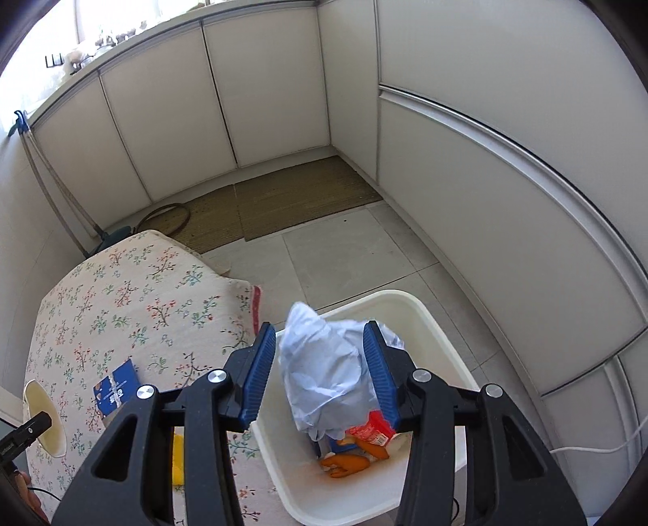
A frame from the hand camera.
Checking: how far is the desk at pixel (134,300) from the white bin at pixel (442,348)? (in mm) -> 445 mm
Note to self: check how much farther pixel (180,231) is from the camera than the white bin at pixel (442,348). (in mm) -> 605 mm
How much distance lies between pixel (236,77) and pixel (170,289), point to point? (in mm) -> 768 mm
